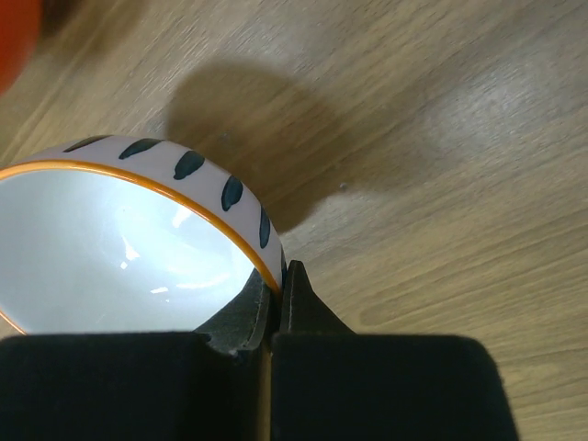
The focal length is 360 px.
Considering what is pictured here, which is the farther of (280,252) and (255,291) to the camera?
(280,252)

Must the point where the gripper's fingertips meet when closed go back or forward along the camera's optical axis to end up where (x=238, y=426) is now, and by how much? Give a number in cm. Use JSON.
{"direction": "back", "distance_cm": 8.9}

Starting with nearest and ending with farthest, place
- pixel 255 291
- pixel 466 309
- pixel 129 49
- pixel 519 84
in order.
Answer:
pixel 255 291, pixel 519 84, pixel 129 49, pixel 466 309

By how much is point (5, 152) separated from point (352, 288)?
0.689 feet

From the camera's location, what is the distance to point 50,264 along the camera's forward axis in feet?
0.487

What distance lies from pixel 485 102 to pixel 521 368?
0.153 m

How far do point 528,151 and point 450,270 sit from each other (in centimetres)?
6.5

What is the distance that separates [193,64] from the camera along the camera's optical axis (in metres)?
0.153

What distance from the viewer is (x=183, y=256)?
0.167m

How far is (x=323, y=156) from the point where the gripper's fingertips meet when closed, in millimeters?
54

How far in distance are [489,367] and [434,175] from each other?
5.23 inches

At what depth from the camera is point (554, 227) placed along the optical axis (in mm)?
154

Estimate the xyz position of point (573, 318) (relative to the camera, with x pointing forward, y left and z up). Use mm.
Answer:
(175, -136, -47)

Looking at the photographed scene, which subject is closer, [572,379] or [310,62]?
[310,62]

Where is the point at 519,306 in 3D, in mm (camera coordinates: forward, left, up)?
(179, -112, -42)

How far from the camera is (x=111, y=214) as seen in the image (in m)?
0.155

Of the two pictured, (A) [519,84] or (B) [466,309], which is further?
(B) [466,309]

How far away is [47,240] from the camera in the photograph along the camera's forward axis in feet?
0.473

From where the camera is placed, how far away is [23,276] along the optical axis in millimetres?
141

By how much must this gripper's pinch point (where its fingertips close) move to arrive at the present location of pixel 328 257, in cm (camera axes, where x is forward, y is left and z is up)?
(4.1, -2.3, 0.1)

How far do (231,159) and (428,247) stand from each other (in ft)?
0.341

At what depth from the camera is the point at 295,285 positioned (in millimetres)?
113

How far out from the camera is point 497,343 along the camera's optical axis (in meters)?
0.194

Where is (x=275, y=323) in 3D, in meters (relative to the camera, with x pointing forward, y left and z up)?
(0.084, 0.005, -0.024)

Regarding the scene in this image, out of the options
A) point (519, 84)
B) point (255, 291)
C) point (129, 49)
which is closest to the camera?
point (255, 291)

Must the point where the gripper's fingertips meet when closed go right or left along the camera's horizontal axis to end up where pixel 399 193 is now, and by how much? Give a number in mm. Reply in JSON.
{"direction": "right", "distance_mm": 52}

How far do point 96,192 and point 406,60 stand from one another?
0.133m
